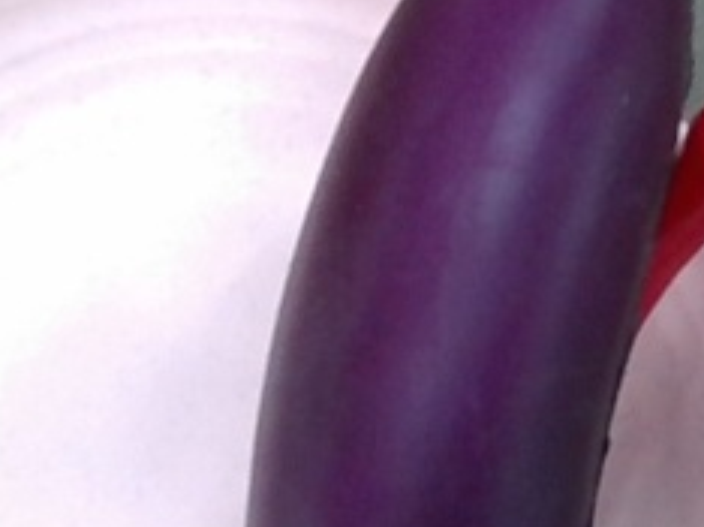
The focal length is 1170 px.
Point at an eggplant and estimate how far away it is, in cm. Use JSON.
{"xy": [476, 248], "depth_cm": 10.5}
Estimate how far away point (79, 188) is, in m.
0.19
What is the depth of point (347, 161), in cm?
11.5
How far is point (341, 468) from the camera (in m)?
0.11
